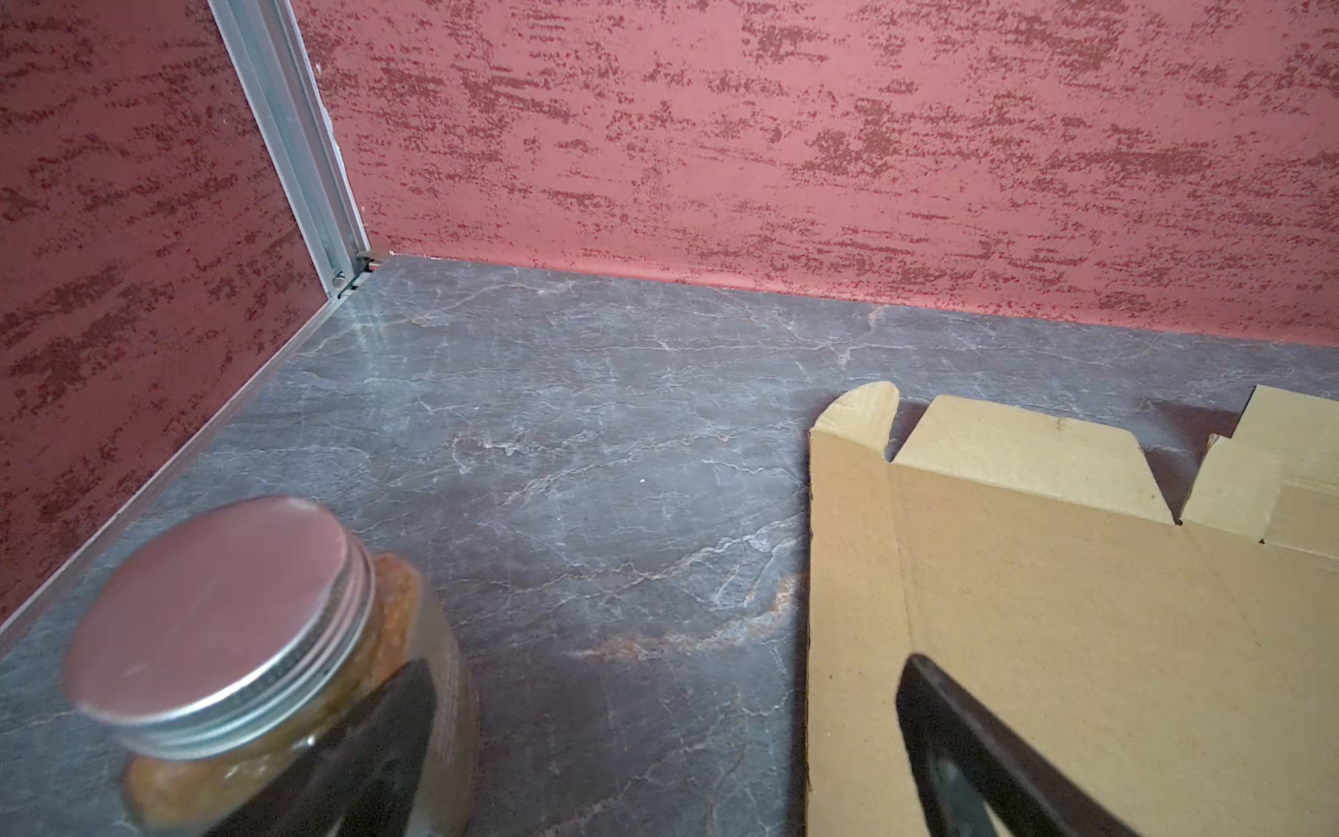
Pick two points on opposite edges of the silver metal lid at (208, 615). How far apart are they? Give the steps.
Physical size ≈ 4.7 cm
Edge pixels: (140, 548), (299, 706)
Size in the image = √((299 - 140)² + (706 - 548)²) = 224 px
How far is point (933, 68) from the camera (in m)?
0.338
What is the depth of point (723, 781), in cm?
16.9
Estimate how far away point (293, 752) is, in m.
0.095
